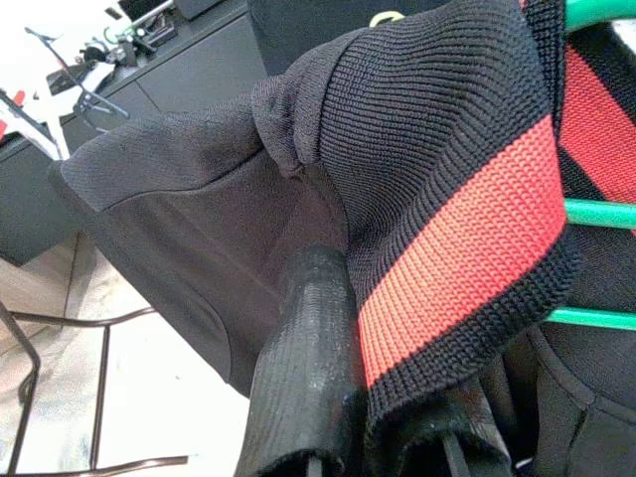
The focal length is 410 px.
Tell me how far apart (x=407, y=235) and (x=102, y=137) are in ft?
0.397

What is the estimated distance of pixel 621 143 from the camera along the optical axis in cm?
8.7

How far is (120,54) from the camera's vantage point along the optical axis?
109.6 cm

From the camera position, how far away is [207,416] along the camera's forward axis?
3.014ft

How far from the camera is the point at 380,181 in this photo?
0.262ft

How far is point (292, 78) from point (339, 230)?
0.042 meters

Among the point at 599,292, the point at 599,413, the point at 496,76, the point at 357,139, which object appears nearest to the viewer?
the point at 496,76

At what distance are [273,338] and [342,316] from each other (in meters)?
0.011

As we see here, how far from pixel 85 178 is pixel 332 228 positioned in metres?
0.091

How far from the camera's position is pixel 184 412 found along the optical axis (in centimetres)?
94.5

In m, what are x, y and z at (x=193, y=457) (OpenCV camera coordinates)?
(-0.281, 0.484, 0.873)

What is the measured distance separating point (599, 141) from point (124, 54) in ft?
4.135

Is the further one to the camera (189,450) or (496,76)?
(189,450)

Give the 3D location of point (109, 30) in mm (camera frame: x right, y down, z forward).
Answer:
(-656, -641, 1236)

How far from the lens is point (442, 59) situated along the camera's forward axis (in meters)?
0.063

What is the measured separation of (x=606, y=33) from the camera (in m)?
0.075

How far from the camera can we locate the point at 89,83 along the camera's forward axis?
40.74 inches

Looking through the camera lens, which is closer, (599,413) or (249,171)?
(249,171)

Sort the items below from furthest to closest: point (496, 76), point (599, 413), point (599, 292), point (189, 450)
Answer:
point (189, 450)
point (599, 413)
point (599, 292)
point (496, 76)

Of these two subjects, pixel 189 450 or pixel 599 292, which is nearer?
pixel 599 292

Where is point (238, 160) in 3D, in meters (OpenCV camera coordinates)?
(-0.025, -0.023, 0.119)

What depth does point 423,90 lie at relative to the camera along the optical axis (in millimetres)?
66
